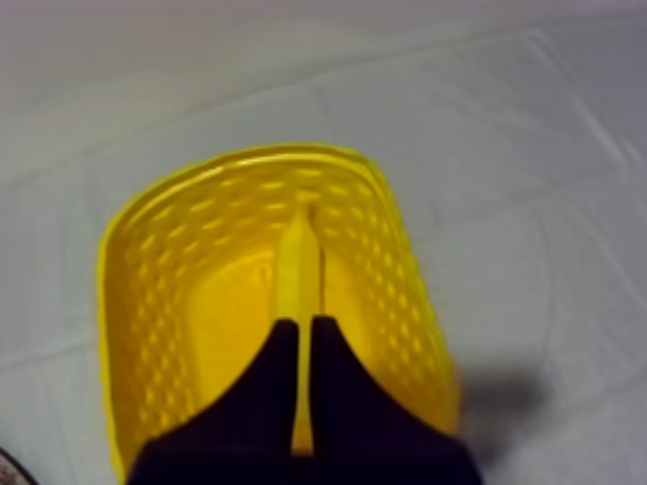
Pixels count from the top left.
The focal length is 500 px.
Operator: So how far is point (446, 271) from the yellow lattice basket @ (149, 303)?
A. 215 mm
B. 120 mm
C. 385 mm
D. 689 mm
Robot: A
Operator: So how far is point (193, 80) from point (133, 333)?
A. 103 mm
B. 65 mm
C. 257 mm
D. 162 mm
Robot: C
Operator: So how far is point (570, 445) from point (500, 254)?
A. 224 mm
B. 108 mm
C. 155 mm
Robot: C
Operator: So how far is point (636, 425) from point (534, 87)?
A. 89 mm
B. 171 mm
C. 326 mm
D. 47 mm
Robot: C
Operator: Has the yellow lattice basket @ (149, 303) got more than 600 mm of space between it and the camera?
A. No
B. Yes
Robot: A
